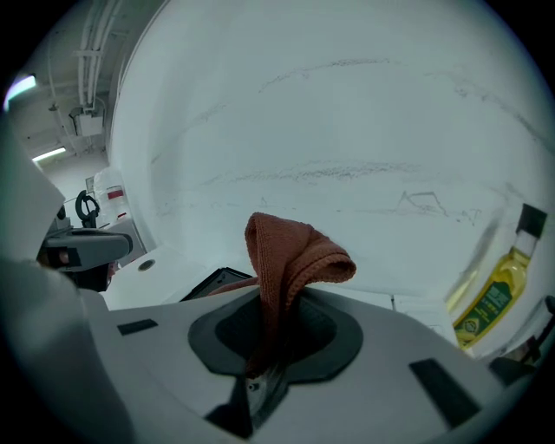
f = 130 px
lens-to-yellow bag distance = no yellow bag visible
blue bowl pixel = no blue bowl in view
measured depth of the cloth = 9.2 cm
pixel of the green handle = not visible
